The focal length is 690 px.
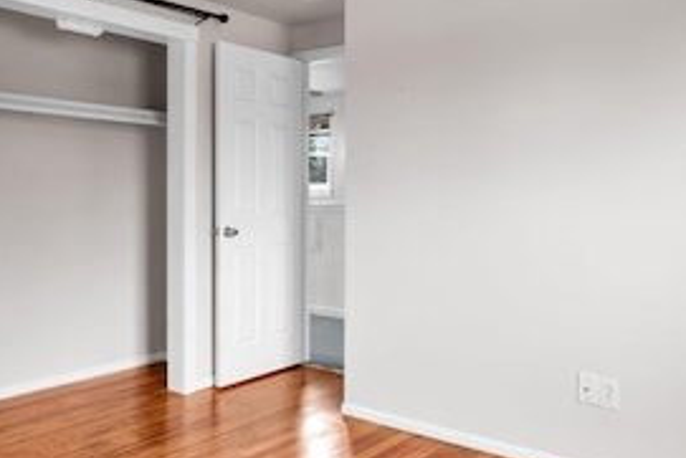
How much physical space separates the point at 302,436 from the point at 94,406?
125 centimetres

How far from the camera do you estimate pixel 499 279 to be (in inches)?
132

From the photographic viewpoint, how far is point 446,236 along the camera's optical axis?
349 cm

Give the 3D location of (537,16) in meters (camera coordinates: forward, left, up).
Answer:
(3.19, -0.86, 0.97)

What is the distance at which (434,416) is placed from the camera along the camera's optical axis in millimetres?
3574

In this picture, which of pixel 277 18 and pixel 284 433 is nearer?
pixel 284 433

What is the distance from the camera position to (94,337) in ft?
14.6

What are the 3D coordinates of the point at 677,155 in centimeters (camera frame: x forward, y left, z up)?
(288, -131, 30)

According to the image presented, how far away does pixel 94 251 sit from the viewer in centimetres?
441

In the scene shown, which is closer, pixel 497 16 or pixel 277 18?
pixel 497 16

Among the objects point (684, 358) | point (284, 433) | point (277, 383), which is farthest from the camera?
point (277, 383)

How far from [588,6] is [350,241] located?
1.63 metres

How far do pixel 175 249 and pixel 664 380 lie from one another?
8.66 ft

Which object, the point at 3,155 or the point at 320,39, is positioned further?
the point at 320,39

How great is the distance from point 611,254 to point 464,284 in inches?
27.2

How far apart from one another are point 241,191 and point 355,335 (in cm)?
121

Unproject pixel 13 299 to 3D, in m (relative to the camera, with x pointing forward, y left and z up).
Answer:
(3.97, 1.98, -0.42)

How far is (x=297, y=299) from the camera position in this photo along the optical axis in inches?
192

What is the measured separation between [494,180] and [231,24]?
6.84 feet

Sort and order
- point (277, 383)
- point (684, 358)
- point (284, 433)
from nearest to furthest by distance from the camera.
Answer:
1. point (684, 358)
2. point (284, 433)
3. point (277, 383)

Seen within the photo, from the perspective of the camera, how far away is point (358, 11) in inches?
148

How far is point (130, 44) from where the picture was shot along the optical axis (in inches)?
179

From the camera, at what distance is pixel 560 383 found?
3201 mm
